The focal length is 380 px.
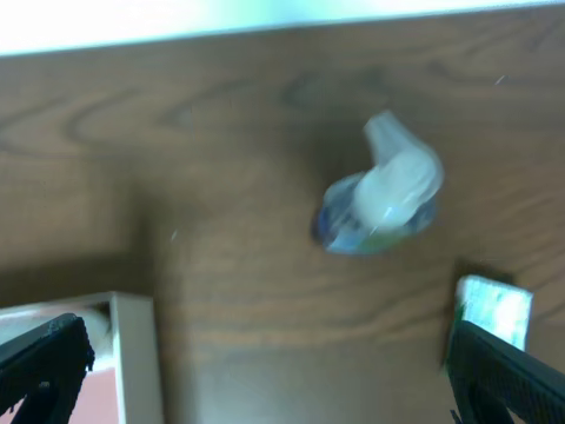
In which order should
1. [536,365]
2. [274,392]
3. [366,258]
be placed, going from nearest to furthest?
1. [536,365]
2. [274,392]
3. [366,258]

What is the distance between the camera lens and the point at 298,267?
36.8cm

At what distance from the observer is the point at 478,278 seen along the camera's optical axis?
370mm

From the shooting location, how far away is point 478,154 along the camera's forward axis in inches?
15.96

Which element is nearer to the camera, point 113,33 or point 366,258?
point 366,258

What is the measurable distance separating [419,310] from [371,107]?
214mm

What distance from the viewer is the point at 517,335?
1.087 ft

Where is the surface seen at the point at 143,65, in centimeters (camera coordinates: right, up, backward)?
(-15.9, 16.6, -42.3)

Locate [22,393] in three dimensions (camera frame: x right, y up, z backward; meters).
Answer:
(-0.050, -0.035, -0.070)

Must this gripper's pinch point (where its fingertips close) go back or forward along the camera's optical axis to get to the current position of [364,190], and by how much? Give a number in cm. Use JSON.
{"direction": "forward", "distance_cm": 16.3}

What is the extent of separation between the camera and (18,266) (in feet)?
1.178

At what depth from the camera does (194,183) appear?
38.8 cm

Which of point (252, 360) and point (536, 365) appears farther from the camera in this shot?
point (252, 360)

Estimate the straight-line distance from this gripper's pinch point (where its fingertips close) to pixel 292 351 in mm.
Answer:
270

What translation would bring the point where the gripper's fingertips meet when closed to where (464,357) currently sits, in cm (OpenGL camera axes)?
(4.7, 0.1, 0.5)

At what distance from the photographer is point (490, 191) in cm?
39.5

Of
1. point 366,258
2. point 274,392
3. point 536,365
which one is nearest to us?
point 536,365

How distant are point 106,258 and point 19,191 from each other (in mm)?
122

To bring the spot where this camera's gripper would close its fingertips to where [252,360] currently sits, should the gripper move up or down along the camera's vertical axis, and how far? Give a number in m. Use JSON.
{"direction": "down", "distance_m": 0.100}

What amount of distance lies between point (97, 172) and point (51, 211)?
0.196 ft

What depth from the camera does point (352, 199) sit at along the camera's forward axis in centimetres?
27.5

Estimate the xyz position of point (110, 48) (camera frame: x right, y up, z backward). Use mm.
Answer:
(-199, 188, -428)

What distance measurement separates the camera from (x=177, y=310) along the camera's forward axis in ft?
1.161

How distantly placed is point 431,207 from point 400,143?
0.279 feet

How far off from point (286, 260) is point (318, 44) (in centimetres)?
25.1

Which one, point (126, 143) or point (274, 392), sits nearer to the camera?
point (274, 392)

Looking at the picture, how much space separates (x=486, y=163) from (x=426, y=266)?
0.130m
